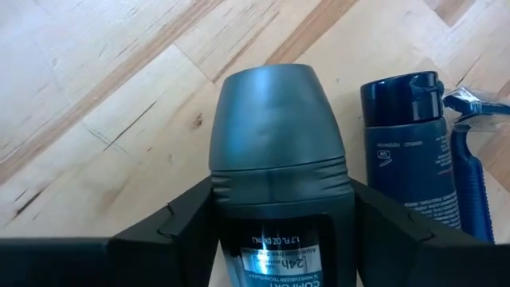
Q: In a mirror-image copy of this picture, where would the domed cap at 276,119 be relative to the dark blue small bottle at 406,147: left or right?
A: right
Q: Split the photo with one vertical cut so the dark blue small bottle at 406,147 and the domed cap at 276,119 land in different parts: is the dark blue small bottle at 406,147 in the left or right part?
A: right
